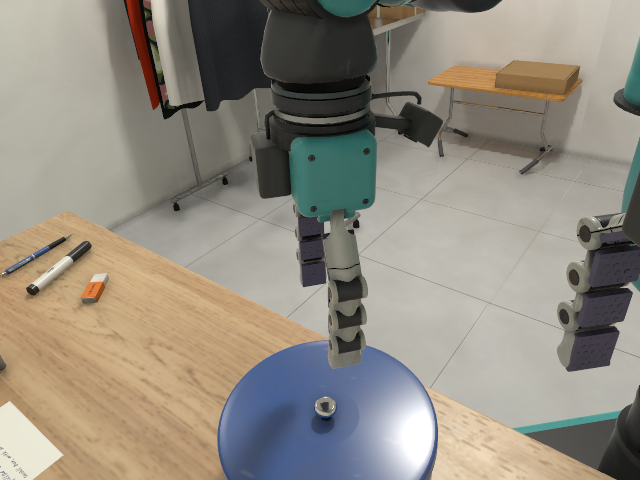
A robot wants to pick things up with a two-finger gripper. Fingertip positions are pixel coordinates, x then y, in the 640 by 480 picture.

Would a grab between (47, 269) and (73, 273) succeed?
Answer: Yes

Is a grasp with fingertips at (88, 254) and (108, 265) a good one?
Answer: No

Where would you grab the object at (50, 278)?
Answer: [[59, 259], [83, 265]]

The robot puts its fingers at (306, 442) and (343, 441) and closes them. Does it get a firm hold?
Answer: No

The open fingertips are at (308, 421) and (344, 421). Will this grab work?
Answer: Yes

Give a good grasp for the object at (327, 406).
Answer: [[303, 416], [349, 412]]

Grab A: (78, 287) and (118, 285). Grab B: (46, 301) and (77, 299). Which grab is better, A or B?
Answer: A

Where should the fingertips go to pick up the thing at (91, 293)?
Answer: [[80, 291], [110, 289]]

